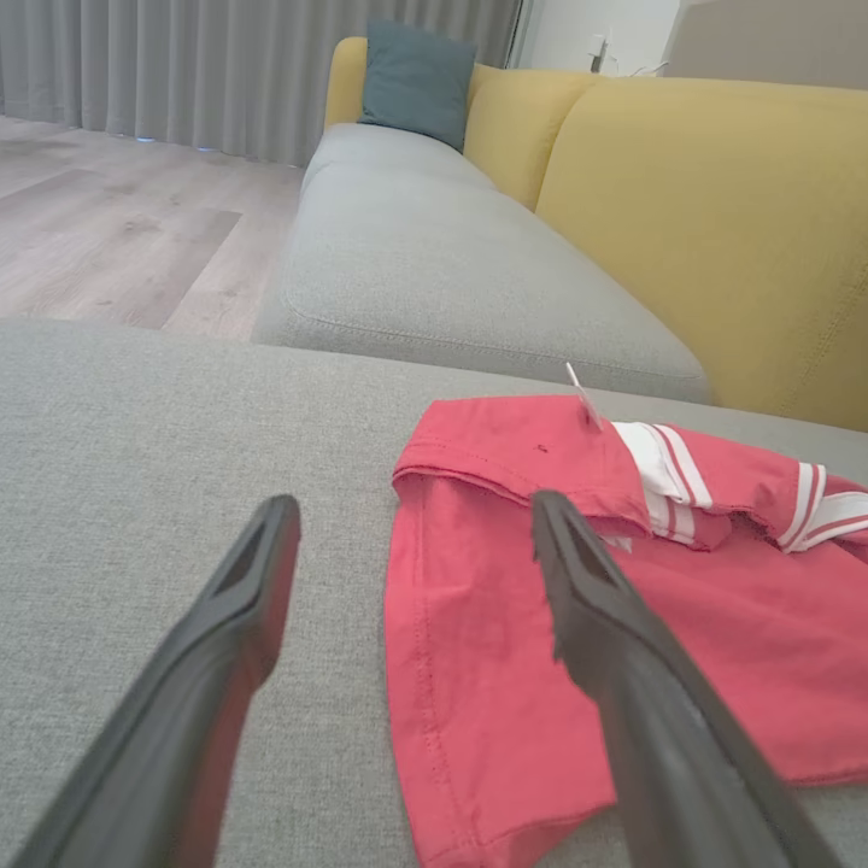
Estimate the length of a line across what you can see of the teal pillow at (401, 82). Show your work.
Actual size ~ 43.7 cm
Endpoints: (365, 77), (466, 91)
Apparent size = sqrt((466 - 365)**2 + (91 - 77)**2) = 102 px
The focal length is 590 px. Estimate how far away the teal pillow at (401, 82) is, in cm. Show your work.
Depth = focal length * actual size / apparent size = 590 * 43.7 / 102 = 252.8 cm
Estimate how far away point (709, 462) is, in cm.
31.7
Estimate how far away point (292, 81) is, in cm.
324.8
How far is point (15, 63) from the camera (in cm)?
305.7
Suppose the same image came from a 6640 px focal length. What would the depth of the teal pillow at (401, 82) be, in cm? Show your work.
Depth = focal length * actual size / apparent size = 6640 * 43.7 / 102 = 2844.8 cm
